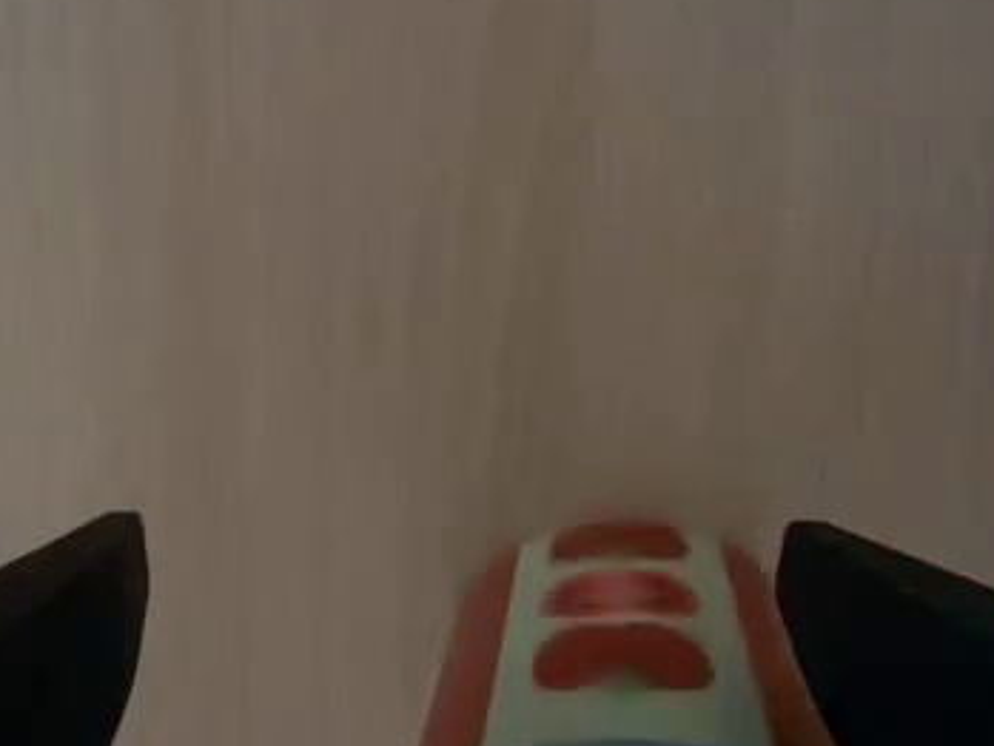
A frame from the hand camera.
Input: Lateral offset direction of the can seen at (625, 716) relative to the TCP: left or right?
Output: Right.
